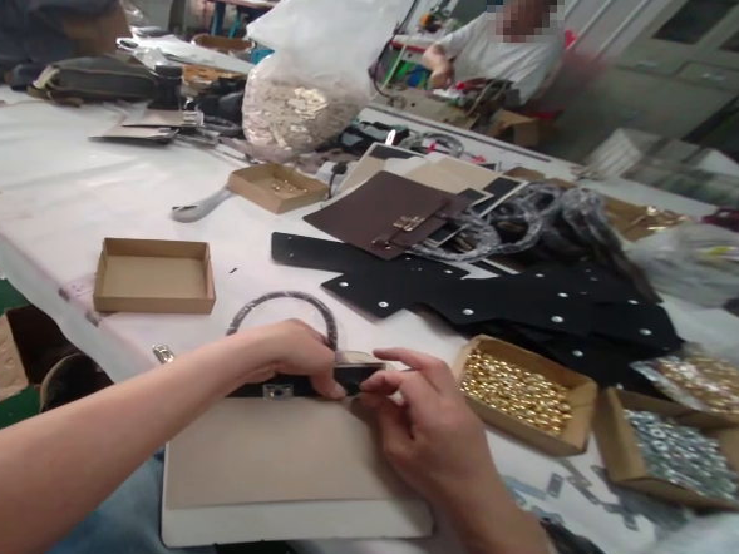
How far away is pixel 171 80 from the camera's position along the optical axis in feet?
3.325

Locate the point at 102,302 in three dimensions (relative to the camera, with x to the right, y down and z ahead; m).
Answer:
(-0.315, 0.037, 0.401)

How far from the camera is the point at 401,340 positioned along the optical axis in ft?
1.877

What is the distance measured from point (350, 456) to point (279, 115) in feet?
3.075

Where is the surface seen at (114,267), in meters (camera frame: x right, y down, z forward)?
(-0.343, -0.024, 0.467)

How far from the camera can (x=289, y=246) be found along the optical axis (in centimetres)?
67.1

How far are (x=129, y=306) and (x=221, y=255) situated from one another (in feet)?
0.685

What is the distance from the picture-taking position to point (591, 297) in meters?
0.684

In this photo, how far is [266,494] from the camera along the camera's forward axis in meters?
0.310

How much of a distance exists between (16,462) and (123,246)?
0.435m

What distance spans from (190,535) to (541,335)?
0.508 metres

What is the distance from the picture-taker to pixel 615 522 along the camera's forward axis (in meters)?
0.464

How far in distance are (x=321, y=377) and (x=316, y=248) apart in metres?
0.376

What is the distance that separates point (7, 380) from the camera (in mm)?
649

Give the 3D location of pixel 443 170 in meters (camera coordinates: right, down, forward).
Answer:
(0.117, -0.259, 0.871)

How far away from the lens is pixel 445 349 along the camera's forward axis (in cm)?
58.9

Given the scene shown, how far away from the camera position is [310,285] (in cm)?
59.0
